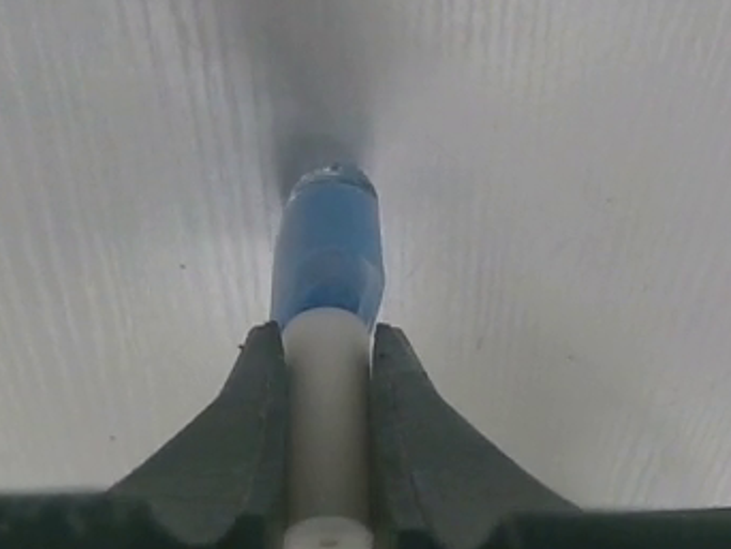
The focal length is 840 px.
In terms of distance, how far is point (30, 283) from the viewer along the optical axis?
0.207 meters

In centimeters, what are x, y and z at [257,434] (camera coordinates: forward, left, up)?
(9.5, 1.2, -1.8)

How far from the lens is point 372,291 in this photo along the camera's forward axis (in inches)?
6.31

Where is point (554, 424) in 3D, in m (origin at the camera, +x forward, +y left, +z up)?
(0.260, -0.058, -0.046)

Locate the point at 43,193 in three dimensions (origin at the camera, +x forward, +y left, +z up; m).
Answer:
(0.190, 0.074, 0.019)

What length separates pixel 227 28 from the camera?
0.168 metres

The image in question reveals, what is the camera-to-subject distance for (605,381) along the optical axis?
24.9cm

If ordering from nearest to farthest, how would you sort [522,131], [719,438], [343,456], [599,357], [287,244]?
[343,456]
[287,244]
[522,131]
[599,357]
[719,438]

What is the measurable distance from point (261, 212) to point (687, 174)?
102mm

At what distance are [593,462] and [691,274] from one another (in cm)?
8.1

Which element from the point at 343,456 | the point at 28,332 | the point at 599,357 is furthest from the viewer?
the point at 599,357

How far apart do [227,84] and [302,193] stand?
2.8 cm

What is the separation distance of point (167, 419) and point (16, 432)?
4.5cm

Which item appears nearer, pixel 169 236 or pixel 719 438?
pixel 169 236

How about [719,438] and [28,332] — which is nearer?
[28,332]

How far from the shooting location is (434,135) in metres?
0.188

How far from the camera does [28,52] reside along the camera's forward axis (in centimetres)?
16.7

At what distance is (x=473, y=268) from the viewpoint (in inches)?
8.49

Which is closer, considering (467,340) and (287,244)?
(287,244)

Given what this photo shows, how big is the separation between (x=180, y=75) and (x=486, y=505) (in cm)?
12.7

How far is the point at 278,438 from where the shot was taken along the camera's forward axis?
0.095 meters

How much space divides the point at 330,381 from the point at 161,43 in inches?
3.22

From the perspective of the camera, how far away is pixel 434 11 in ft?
0.555
